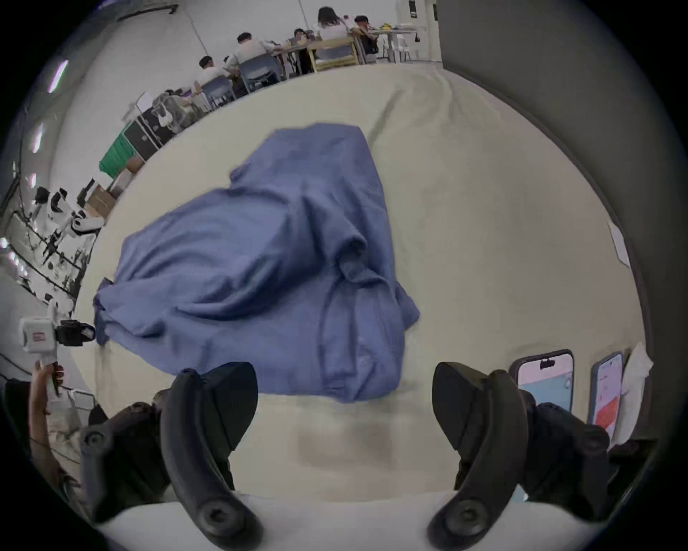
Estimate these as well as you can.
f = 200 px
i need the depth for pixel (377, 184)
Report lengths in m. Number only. 0.208
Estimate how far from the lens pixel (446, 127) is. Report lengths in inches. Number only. 10.6
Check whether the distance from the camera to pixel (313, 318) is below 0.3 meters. yep
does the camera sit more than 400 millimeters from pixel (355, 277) nope
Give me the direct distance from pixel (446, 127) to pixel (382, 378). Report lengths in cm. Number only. 39.3
